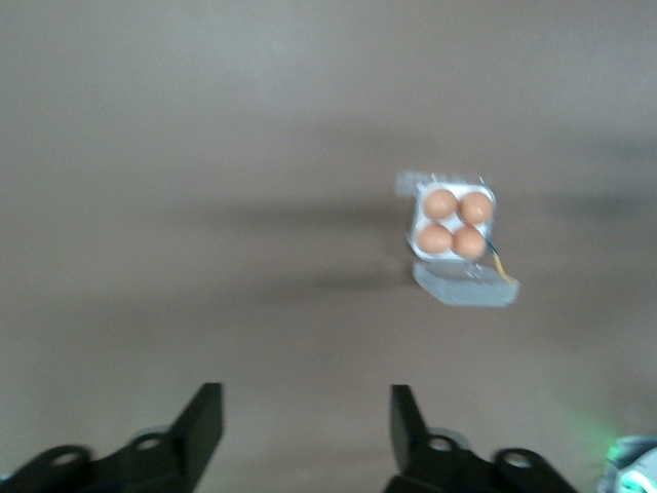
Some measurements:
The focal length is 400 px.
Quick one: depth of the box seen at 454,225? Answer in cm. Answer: Roughly 51.2 cm.
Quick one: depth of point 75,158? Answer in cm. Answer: Roughly 45.3 cm.
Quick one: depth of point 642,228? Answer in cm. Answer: Roughly 59.2 cm.
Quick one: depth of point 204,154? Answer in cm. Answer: Roughly 47.2 cm.
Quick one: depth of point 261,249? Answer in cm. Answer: Roughly 52.0 cm.
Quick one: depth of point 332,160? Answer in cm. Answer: Roughly 49.7 cm.
